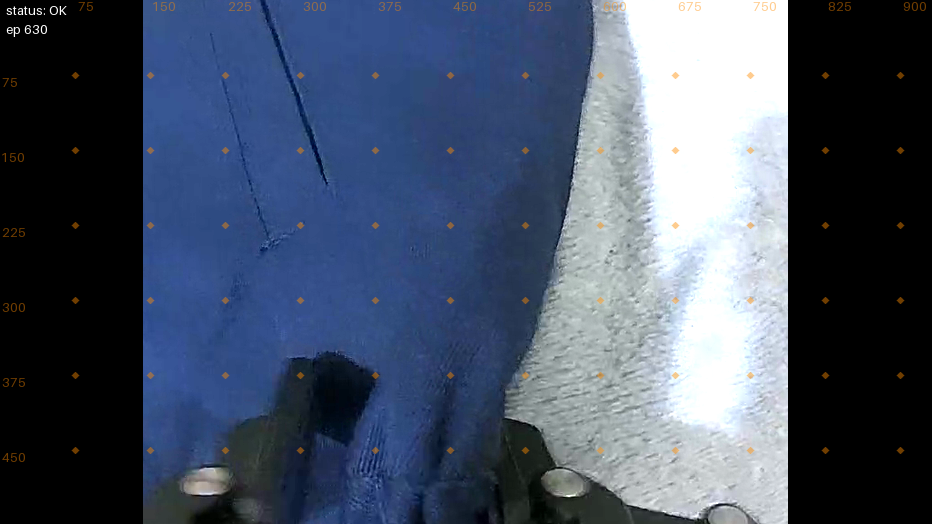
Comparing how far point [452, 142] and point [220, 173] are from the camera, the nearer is point [452, 142].
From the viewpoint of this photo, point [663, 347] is 11 cm away.
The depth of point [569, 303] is 12 cm.
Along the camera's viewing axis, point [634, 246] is 11 cm out.
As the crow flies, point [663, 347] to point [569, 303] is 2 cm.
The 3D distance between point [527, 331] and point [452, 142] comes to 4 cm.
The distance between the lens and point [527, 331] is 11 cm.
